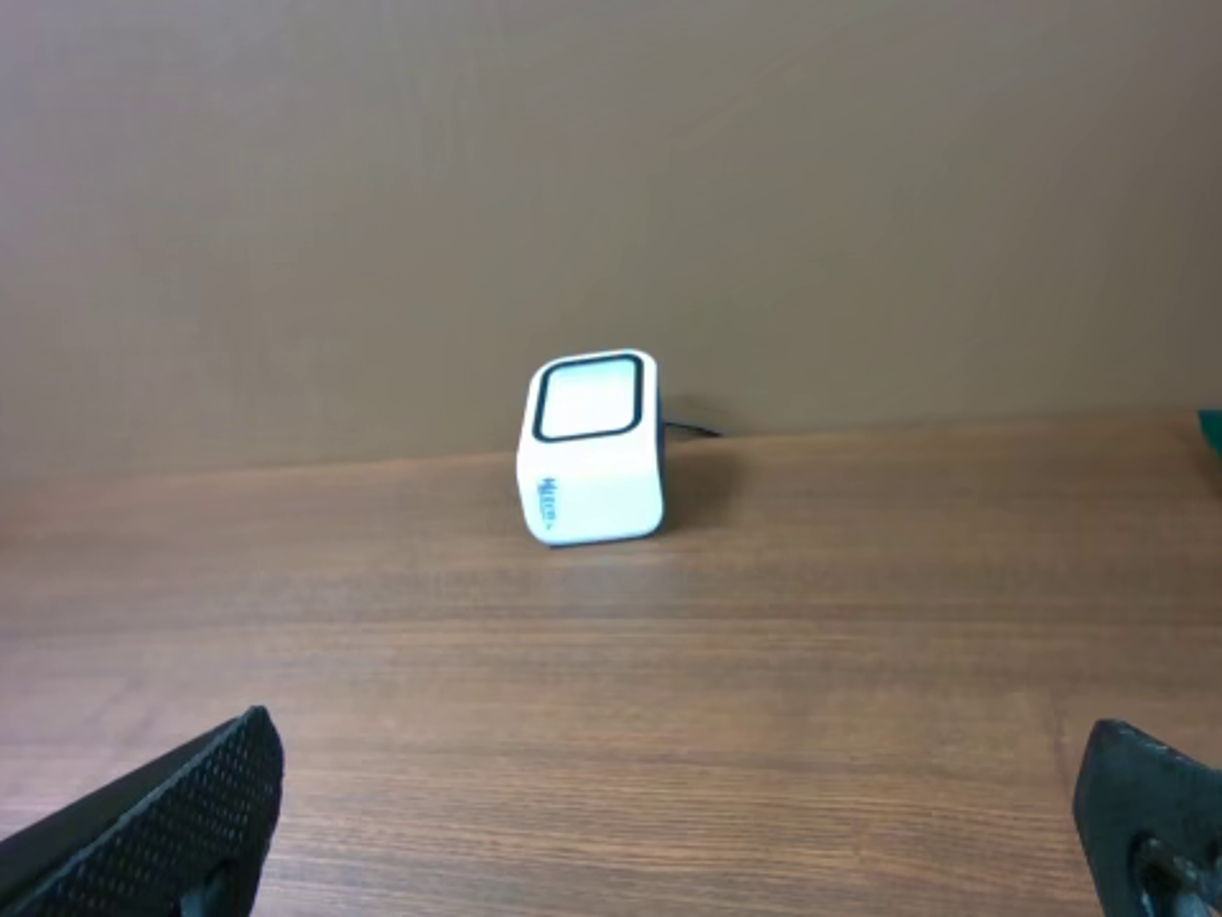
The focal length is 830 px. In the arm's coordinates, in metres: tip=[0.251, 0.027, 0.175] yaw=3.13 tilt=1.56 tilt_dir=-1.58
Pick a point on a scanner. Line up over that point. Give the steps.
Scanner: at (591, 447)
Spot straight below the gripper: below the image
Offset right in the image ≈ -0.077 m
Offset up in the image ≈ 0.391 m
Image right, in the arm's axes = (cos(yaw), sin(yaw)) = (cos(3.13), sin(3.13)) = (-1.000, 0.012)
Image up, in the arm's axes = (-sin(yaw), cos(yaw)) = (-0.012, -1.000)
Move = offset right * image right + offset up * image up = -0.077 * (-1.000, 0.012) + 0.391 * (-0.012, -1.000) = (0.072, -0.392) m
Target = tip + move = (0.251, 0.027) + (0.072, -0.392) = (0.323, -0.365) m
Length of the move = sqrt(0.072^2 + (-0.392)^2) = 0.399 m
Lined up before moving (within 0.02 m)? 0.399 >= 0.02, so no
